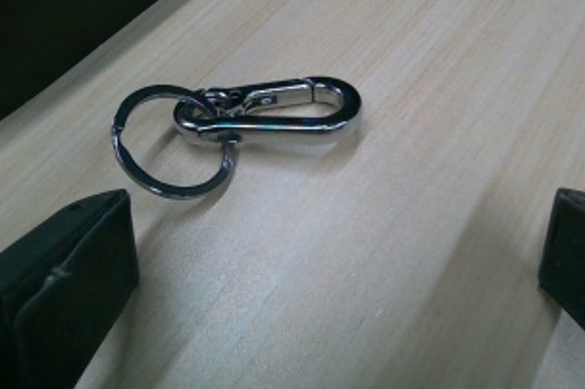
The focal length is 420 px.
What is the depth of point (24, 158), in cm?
10.9
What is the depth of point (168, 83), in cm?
12.1
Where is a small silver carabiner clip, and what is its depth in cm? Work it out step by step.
Position in the image: (212, 118)
Edge pixels: (112, 145), (347, 133)
Size in pixels = √((347 − 112)² + (145 − 133)²) = 235 px
True size ≈ 5.8 cm
Depth = focal length × true size ÷ size in pixels = 420 × 5.8 ÷ 235 = 10.4 cm
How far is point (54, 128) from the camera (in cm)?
11.4
